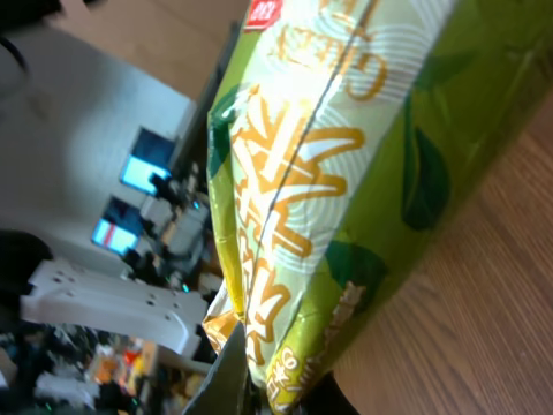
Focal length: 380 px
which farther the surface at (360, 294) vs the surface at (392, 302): the surface at (392, 302)
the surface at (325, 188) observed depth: 6.6 centimeters
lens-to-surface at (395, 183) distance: 6.4 centimeters
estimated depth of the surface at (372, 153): 6.3 centimeters
